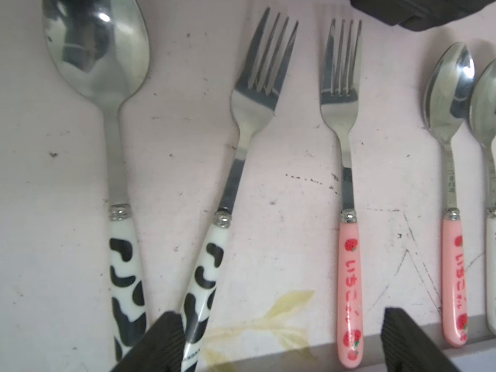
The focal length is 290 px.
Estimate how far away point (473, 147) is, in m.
0.197
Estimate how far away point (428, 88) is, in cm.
17.5
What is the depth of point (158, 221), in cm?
14.4
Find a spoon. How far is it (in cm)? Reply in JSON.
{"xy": [494, 88], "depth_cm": 18.1}
